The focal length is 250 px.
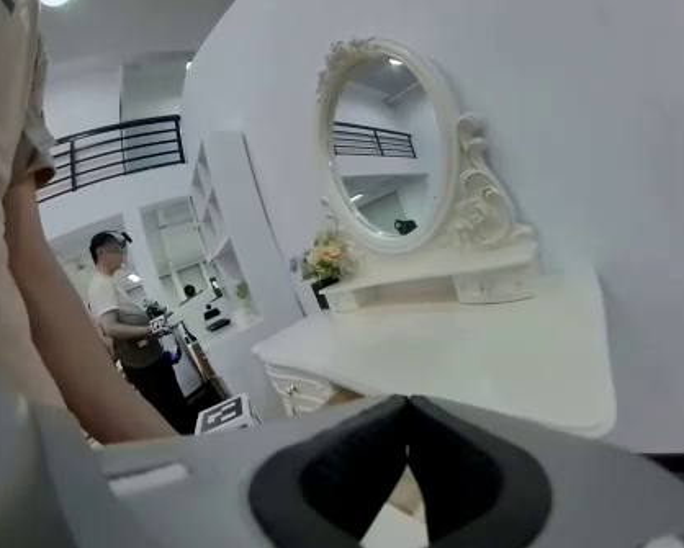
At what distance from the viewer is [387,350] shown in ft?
1.640

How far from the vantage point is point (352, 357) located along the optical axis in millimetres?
540

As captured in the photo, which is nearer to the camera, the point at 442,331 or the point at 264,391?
the point at 442,331

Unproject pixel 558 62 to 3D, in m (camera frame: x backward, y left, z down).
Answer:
(-0.304, -0.444, -0.484)

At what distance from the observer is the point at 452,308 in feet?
1.807

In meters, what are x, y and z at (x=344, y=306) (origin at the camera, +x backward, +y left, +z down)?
(-0.938, -0.007, 0.123)

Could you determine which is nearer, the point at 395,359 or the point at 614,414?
the point at 614,414

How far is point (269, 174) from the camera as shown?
4.714ft

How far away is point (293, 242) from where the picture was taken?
4.761 feet

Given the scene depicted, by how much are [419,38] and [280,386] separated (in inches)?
45.72

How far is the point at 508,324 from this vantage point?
376 mm

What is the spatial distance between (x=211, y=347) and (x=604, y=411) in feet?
5.285

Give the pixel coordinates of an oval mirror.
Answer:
(388, 144)

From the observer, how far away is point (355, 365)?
1.635 ft

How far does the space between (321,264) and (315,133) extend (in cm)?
51.7

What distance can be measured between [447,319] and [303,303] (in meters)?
1.253

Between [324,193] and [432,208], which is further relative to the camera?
[324,193]

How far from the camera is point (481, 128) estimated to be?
0.502 meters
